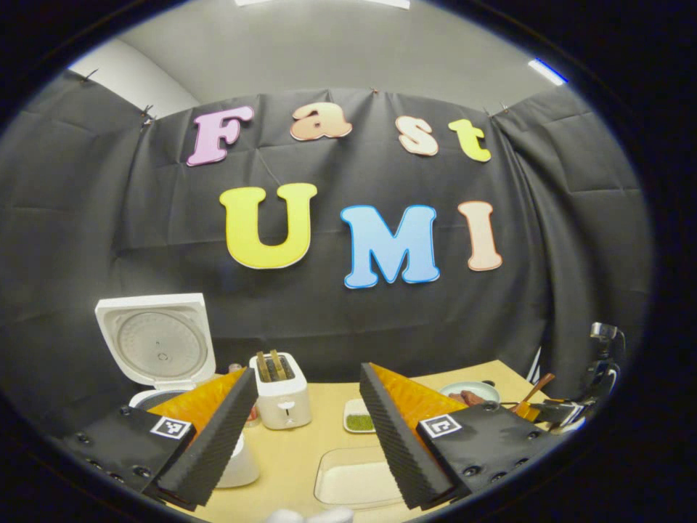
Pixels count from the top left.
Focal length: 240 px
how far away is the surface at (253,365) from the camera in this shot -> 58.1 cm.
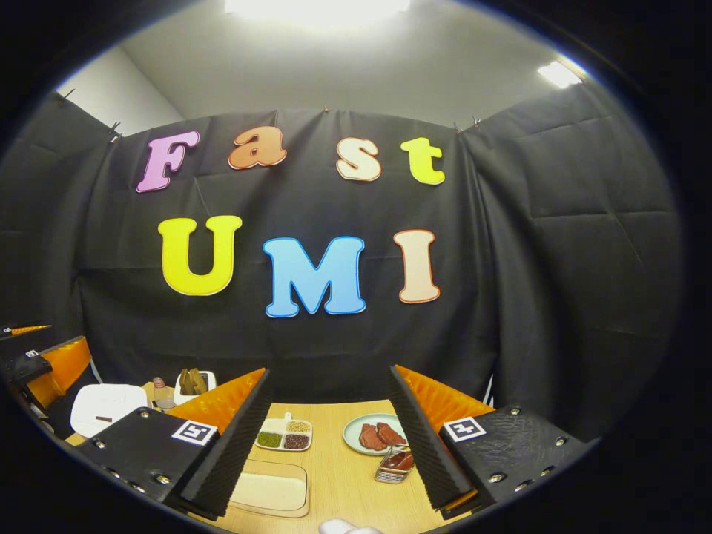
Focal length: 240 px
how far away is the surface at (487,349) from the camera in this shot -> 84.4 cm.
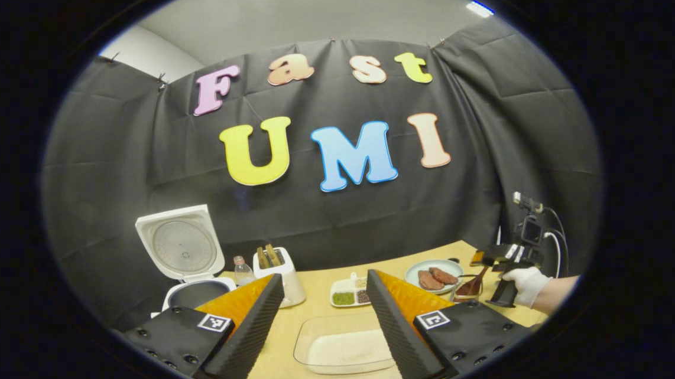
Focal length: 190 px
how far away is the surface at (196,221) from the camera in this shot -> 43.0 cm.
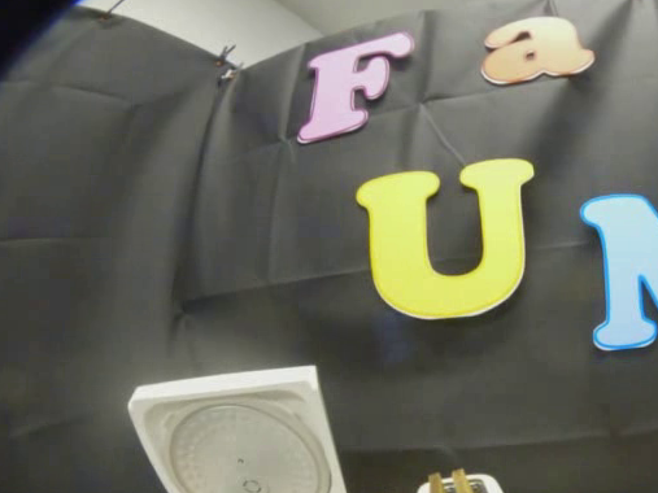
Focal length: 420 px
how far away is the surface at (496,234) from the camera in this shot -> 75.0 cm.
